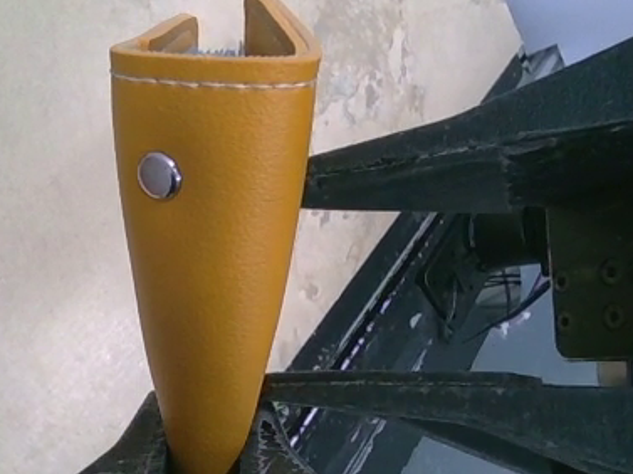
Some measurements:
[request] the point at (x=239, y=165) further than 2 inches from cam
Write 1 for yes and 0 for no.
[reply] 1
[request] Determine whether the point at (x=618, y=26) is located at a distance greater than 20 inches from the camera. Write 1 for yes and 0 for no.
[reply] 1
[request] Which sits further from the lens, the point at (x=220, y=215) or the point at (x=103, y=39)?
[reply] point at (x=103, y=39)
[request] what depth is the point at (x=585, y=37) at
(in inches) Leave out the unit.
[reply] 31.6
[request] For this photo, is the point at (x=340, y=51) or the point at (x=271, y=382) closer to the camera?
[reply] point at (x=271, y=382)
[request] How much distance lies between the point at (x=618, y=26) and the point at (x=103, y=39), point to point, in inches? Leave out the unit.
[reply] 23.8
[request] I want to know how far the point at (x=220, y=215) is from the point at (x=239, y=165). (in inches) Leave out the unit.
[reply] 0.3
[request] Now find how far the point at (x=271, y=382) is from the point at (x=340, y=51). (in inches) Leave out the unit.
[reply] 18.4
